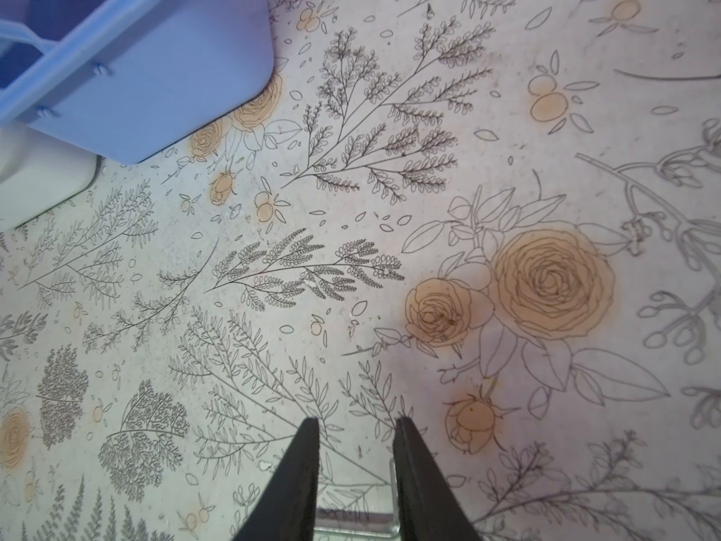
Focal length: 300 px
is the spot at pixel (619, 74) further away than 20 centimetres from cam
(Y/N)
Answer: N.
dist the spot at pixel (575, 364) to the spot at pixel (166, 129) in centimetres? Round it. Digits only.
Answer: 24
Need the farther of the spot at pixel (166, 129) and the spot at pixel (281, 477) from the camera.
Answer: spot at pixel (166, 129)
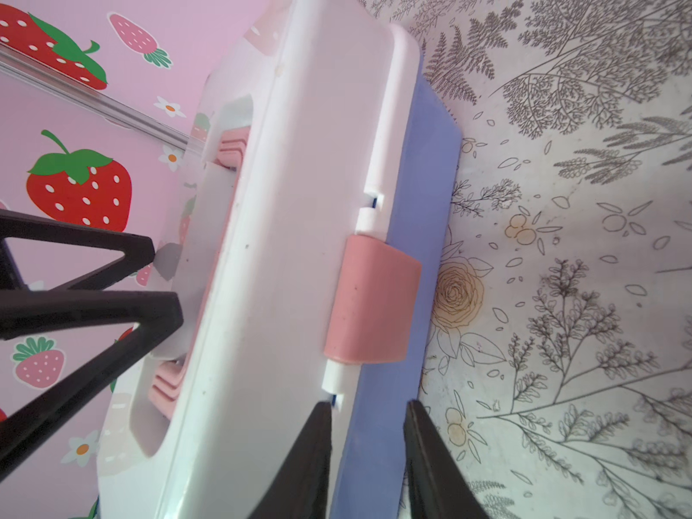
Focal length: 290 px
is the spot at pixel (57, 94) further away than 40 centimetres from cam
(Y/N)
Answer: Y.
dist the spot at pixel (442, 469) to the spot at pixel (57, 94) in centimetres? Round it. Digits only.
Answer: 93
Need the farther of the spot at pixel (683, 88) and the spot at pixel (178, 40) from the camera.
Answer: spot at pixel (178, 40)
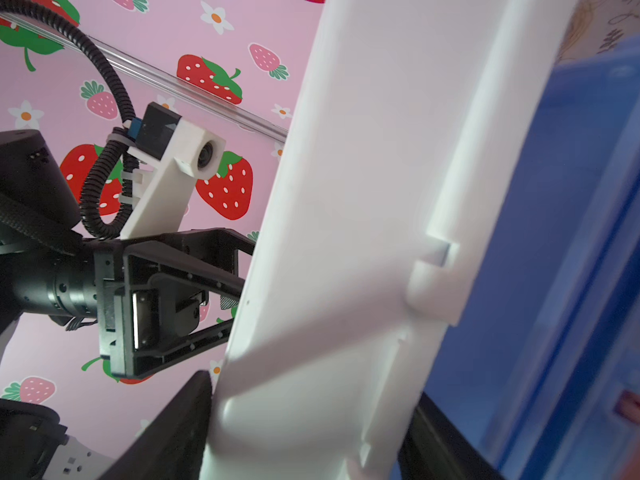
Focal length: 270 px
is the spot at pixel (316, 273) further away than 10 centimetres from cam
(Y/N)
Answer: N.
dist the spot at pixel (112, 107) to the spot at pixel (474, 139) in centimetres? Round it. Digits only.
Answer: 86
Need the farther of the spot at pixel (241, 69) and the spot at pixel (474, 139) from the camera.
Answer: spot at pixel (241, 69)
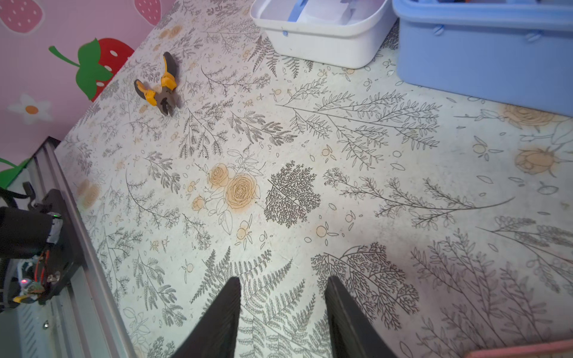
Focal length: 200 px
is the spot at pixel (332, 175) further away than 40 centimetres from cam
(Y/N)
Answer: N.
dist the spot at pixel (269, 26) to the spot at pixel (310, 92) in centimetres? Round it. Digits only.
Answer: 8
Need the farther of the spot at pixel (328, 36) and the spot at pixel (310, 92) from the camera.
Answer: spot at pixel (310, 92)
